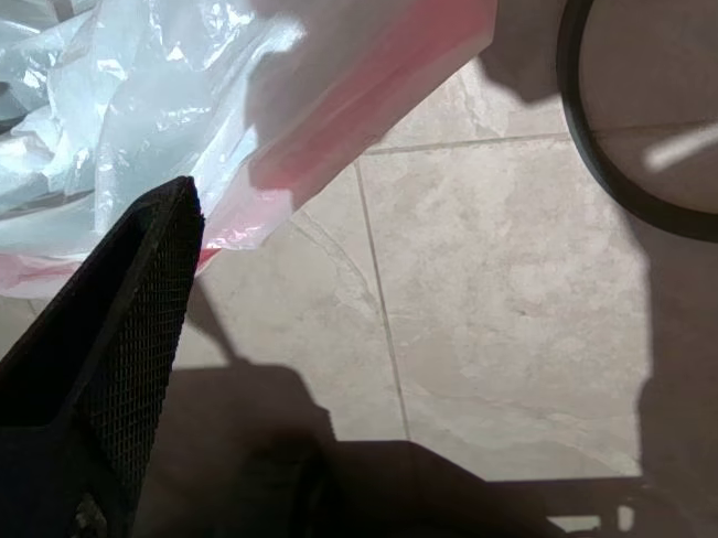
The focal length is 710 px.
camera range to point [671, 83]	42.9 centimeters
point [347, 210] range from camera	51.7 centimeters
camera depth of point [477, 412]	59.9 centimeters
point [479, 520] depth from viewpoint	66.7 centimeters
point [479, 520] to point [477, 412] straight line	13.3 centimeters
less depth (point [685, 494] vs point [212, 502])	point [685, 494]
camera depth of point [517, 438]	60.7 centimeters
